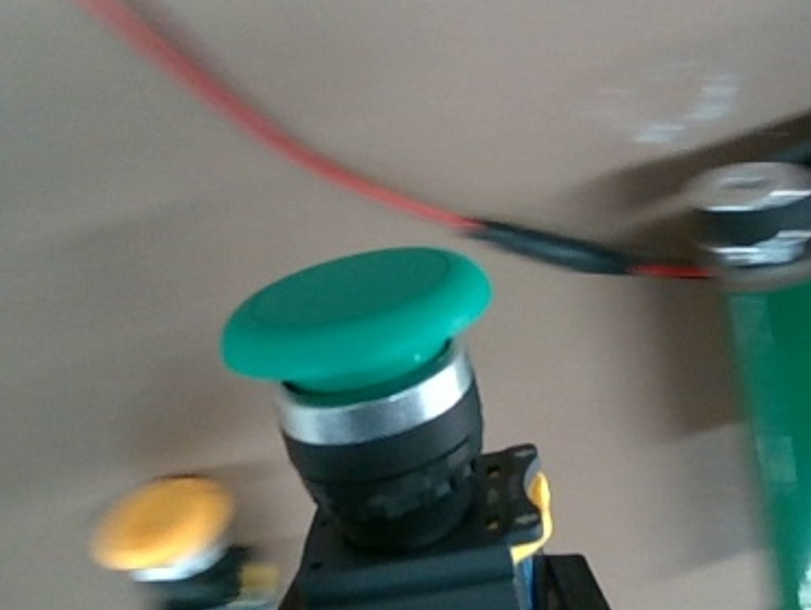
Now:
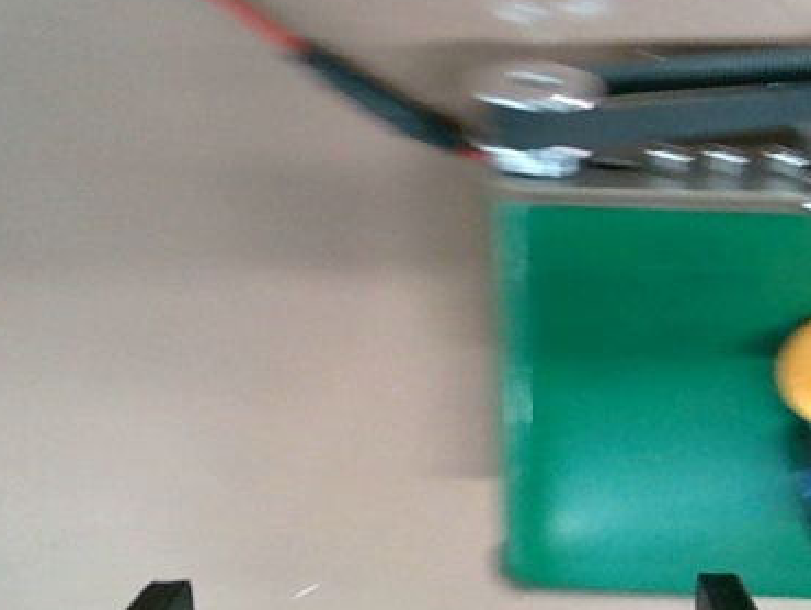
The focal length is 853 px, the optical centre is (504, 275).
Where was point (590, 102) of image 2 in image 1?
[810, 187]
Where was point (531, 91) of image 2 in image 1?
[749, 192]
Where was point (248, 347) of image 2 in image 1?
hidden
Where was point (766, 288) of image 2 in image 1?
out of view
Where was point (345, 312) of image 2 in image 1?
[547, 452]
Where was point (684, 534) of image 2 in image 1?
out of view
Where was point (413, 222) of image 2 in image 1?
[596, 347]
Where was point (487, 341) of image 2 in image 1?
[682, 433]
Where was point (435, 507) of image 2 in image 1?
out of view
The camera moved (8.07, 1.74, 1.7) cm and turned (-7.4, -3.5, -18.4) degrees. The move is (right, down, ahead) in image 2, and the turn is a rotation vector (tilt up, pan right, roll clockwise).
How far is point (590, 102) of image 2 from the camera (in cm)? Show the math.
Match in image 1: (810, 187)
Lens distortion: small
Corrected for the turn = (810, 187) rotated by (7.4, 3.5, 18.4) degrees = (905, 187)
Shift in x = 905 - 590 = 315 px
Pixels from centre = 905 - 504 = 401 px
Depth = (focal length * move right - pixels from centre * move ahead) / shift = (853 * 8.07 - 401 * 1.7) / 315 = (6883.71 - 681.7) / 315 = 6202.01 / 315 = 19.7 cm
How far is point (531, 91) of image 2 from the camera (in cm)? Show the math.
Match in image 1: (749, 192)
Lens distortion: small
Corrected for the turn = (749, 192) rotated by (7.4, 3.5, 18.4) degrees = (842, 172)
Shift in x = 842 - 531 = 311 px
Pixels from centre = 842 - 504 = 338 px
Depth = (focal length * move right - pixels from centre * move ahead) / shift = (853 * 8.07 - 338 * 1.7) / 311 = (6883.71 - 574.6) / 311 = 6309.11 / 311 = 20.3 cm
